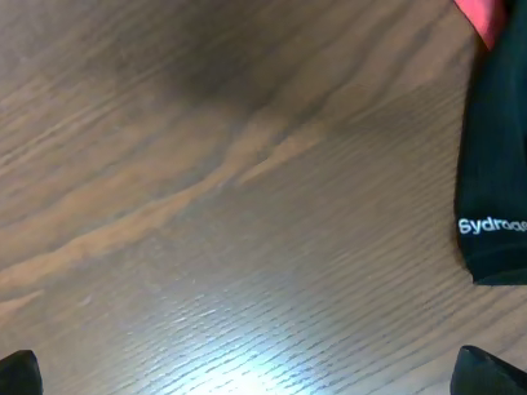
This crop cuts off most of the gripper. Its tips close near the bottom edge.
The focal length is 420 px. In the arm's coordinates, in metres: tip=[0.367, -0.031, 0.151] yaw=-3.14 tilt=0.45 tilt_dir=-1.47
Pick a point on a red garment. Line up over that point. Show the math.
Red garment: pixel (481, 18)
Spot straight below the gripper: (256, 292)
Offset right in the image: about 0.132 m
Offset up in the image: about 0.163 m
Image right, in the arm's axes = (cos(yaw), sin(yaw)) = (cos(-3.14), sin(-3.14)) = (-1.000, -0.002)
Image up, in the arm's axes = (-sin(yaw), cos(yaw)) = (0.002, -1.000)
Move = offset right * image right + offset up * image up = 0.132 * (-1.000, -0.002) + 0.163 * (0.002, -1.000) = (-0.132, -0.163) m
New position = tip + move = (0.367, -0.031) + (-0.132, -0.163) = (0.235, -0.194) m
Length of the move = sqrt((-0.132)^2 + (-0.163)^2) = 0.210 m
Lined up before the move (within 0.02 m)? 0.210 >= 0.02, so no
